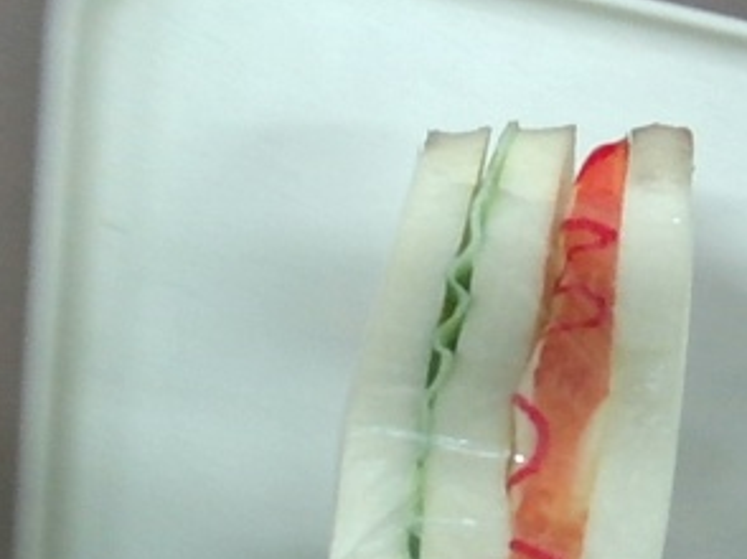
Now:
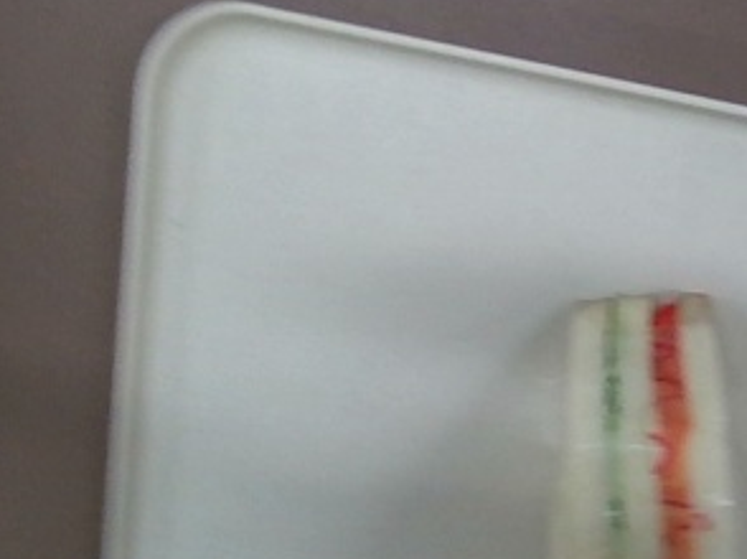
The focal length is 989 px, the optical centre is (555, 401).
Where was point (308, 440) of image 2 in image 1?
[291, 525]
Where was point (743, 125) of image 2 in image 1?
out of view
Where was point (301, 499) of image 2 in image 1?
out of view
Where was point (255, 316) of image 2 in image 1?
[220, 352]
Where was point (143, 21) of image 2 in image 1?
out of view
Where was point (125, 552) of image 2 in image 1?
out of view
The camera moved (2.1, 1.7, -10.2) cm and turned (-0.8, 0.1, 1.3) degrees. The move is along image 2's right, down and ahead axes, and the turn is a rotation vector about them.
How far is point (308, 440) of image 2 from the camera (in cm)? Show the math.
Match in image 1: (291, 525)
Lens distortion: small
Without the rotation = (291, 525) rotated by (0.8, -0.1, -1.3) degrees = (292, 517)
Shift in y = 517 - 440 = 77 px
Pixels from centre = 517 - 401 = 116 px
Depth = (focal length * move down - pixels from centre * move ahead) / shift = (989 * 1.7 - 116 * (-10.2)) / 77 = (1681.3 - (-1183.2)) / 77 = 2864.5 / 77 = 37.2 cm
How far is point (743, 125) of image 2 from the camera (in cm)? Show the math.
Match in image 1: out of view, so can't triangulate
Depth by eye: about 33.5 cm
